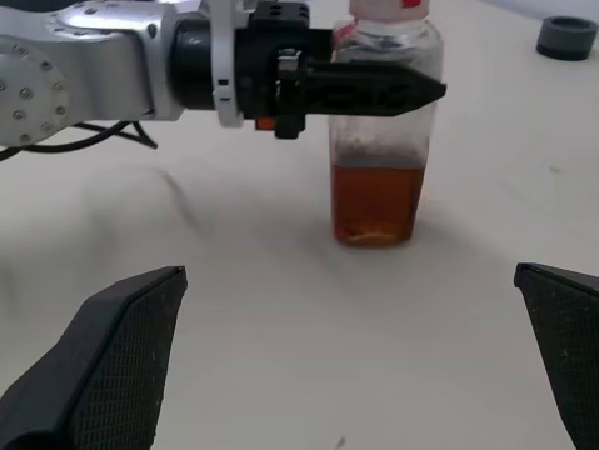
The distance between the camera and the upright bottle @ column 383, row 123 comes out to 0.262 meters.
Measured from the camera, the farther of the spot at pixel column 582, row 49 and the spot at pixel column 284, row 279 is the spot at pixel column 582, row 49.
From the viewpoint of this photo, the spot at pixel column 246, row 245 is 0.317 meters away.
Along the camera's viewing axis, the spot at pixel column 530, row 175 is 0.383 meters out.
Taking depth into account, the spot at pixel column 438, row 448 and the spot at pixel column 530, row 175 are 0.251 meters apart.
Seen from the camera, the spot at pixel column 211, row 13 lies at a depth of 0.237 meters.
